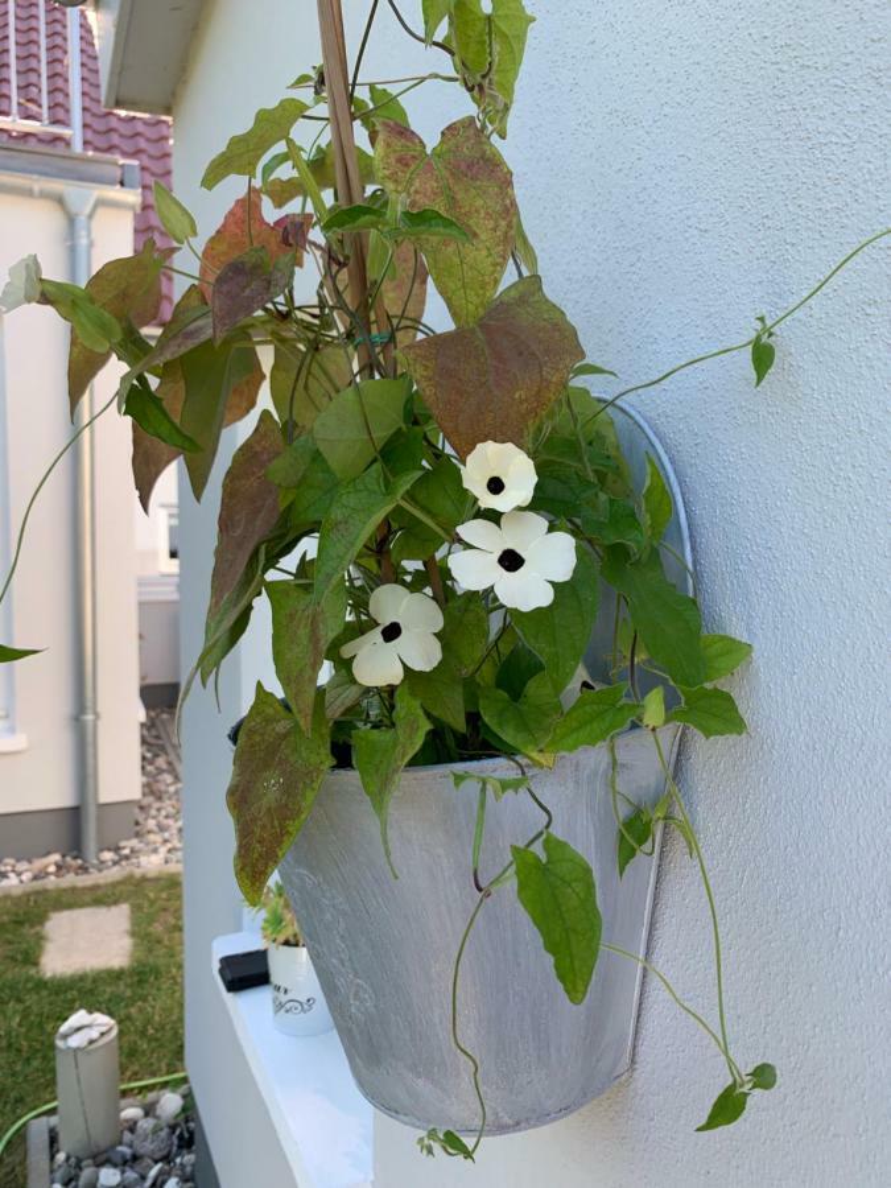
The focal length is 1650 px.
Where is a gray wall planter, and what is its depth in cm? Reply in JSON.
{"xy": [502, 953], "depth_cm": 99.4}
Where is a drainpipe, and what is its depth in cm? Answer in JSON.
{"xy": [82, 483], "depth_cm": 473.4}
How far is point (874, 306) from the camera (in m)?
0.920
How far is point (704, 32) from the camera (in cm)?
101.9
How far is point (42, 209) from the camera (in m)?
4.600
